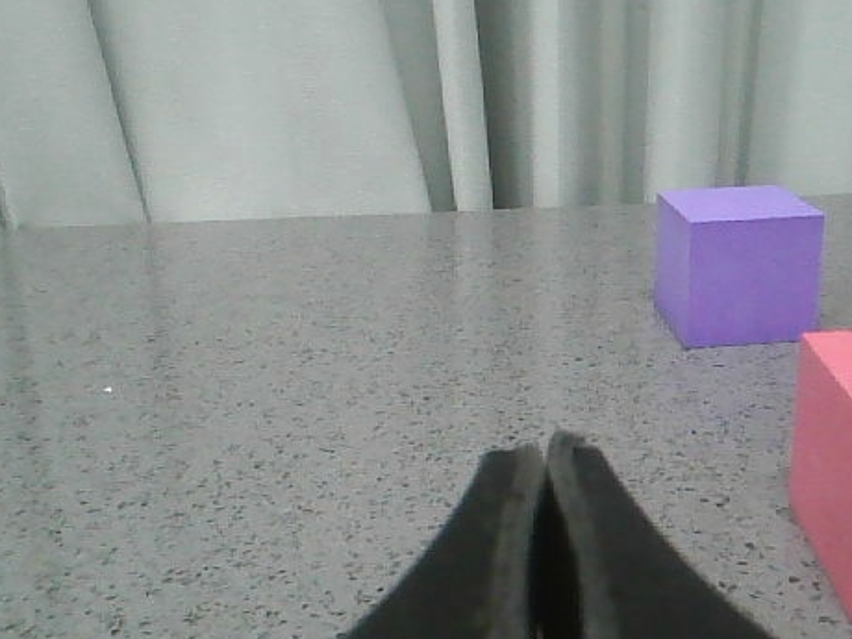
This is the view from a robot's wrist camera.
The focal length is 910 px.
Which image direction, left or right, takes a centred tool toward the purple cube at (738,247)?
Right.
Suppose someone pokes the purple cube at (738,247) so it slides left in the picture; does it go toward the centre or away from the centre of the frame?
Toward the centre.
